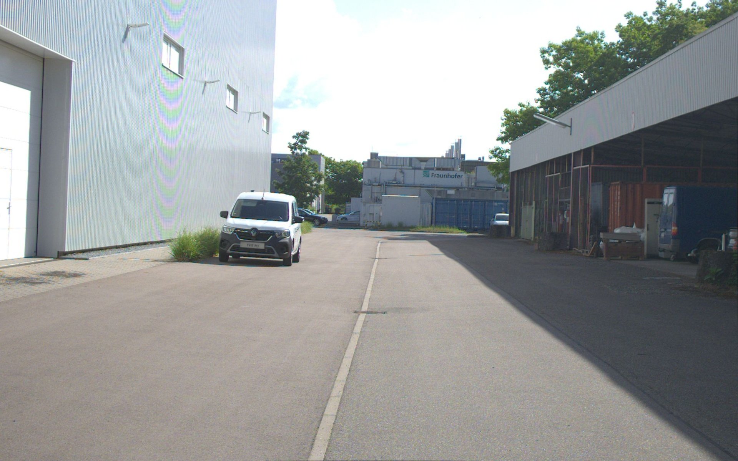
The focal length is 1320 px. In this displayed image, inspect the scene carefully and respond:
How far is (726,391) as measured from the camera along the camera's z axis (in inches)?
444

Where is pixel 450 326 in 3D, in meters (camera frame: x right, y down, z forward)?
(1.12, 1.34, 17.69)

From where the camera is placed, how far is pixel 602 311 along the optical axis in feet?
65.0

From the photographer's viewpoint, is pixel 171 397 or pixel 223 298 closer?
pixel 171 397

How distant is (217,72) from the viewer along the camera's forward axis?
164 ft

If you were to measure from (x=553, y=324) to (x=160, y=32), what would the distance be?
23.1 metres

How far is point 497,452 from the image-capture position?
27.7ft

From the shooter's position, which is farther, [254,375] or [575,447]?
[254,375]

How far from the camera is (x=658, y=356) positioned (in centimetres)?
1392

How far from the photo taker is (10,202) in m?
26.4

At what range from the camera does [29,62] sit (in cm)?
2731

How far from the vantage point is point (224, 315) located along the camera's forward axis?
17.8 metres

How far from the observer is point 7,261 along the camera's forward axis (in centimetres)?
2639

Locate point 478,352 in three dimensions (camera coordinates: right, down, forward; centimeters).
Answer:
(121, 136, 1424)

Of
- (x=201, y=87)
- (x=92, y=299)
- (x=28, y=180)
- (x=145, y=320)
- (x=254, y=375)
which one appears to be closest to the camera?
(x=254, y=375)

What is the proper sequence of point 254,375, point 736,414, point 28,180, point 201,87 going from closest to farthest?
point 736,414, point 254,375, point 28,180, point 201,87

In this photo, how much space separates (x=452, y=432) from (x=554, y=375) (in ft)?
11.2

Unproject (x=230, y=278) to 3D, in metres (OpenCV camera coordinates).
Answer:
(-2.68, 1.02, 25.93)

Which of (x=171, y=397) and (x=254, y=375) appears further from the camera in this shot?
(x=254, y=375)

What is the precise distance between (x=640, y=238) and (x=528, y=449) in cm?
3383

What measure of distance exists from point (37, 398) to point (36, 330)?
4779 millimetres

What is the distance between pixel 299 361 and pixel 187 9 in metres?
31.4

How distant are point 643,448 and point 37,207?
21801mm
